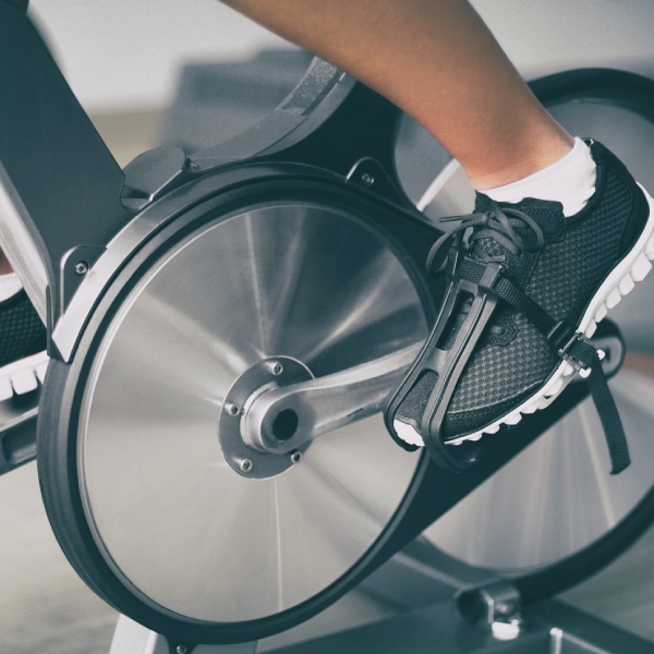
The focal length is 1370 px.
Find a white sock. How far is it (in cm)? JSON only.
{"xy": [556, 182], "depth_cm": 91.7}
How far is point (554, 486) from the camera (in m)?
1.214
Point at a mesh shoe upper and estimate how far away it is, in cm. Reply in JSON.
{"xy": [550, 289], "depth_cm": 92.5}
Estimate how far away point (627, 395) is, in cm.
122.0
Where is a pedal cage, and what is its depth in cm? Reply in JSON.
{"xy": [447, 365], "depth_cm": 90.3}
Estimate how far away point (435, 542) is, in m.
1.183
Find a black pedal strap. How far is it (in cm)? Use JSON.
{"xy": [566, 352], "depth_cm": 92.5}
